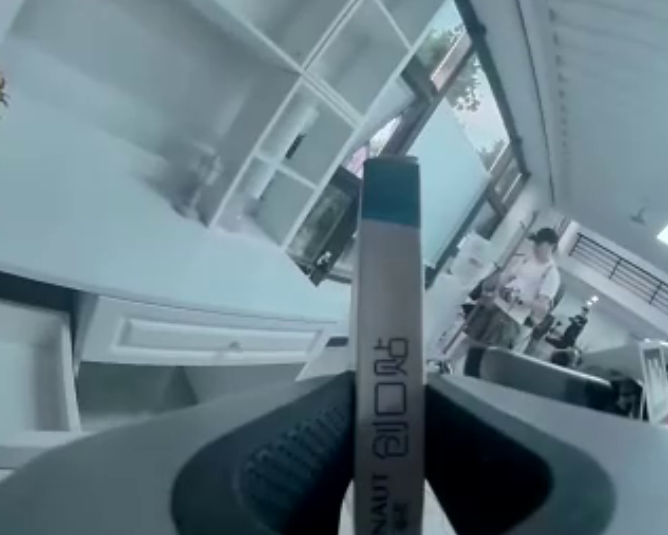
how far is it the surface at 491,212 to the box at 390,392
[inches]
156 inches
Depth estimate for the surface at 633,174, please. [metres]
2.29 metres
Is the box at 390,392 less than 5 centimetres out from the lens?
nope
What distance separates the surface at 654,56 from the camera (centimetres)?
114 centimetres
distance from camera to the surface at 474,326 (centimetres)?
241 centimetres
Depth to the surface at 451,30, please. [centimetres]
172 centimetres
